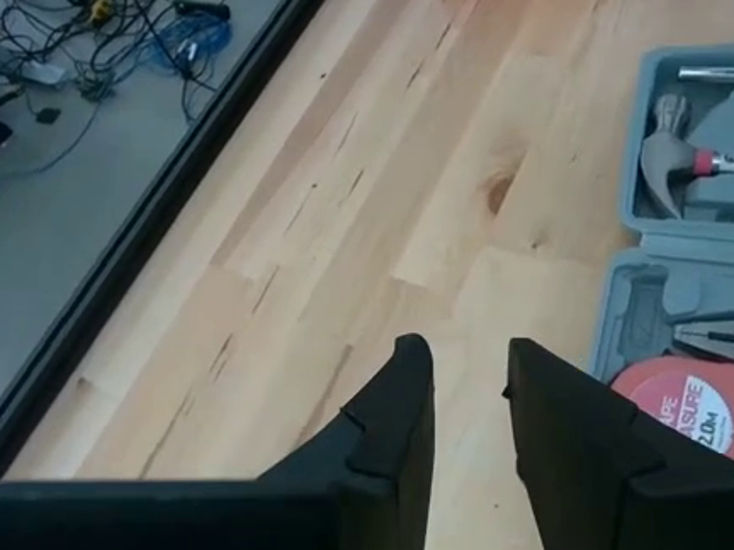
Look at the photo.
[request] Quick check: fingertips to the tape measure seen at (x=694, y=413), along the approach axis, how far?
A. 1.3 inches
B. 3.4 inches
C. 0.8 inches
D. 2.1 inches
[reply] B
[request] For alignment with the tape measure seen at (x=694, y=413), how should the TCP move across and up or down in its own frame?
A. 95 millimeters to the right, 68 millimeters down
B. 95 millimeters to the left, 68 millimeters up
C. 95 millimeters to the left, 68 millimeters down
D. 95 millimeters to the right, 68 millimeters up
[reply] A
